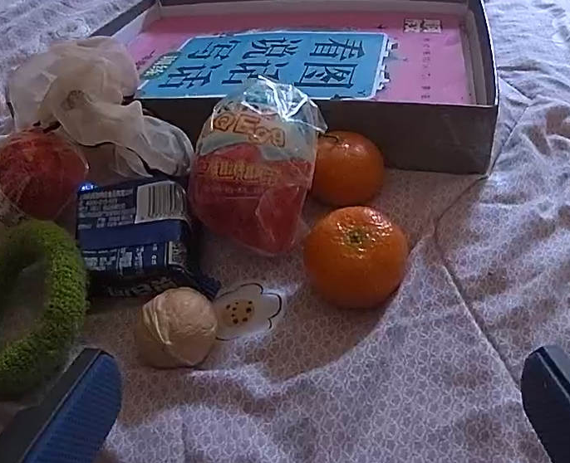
the crumpled white plastic bag at pixel 93,92 z distance from camera: 20.6 cm
camera depth of the walnut at pixel 174,328: 17.5 cm
the blue snack packet at pixel 131,229 distance from the walnut at pixel 174,328: 6.0 cm
extra camera distance the surface at 507,17 compared to the surface at 111,47: 17.2 cm
